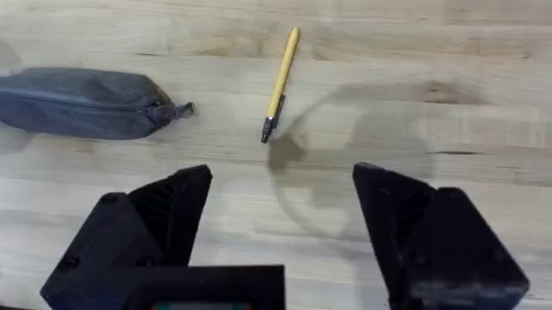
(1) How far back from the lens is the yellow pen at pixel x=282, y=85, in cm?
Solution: Around 38.7 centimeters.
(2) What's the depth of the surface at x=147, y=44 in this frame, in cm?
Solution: Around 40.9 centimeters.
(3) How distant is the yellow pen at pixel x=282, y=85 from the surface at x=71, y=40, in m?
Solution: Around 0.292 meters.
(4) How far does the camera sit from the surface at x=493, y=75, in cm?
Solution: Around 36.4 centimeters.
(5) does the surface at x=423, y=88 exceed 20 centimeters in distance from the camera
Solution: Yes.
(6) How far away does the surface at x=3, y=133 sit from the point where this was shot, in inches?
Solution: Around 17.5 inches.
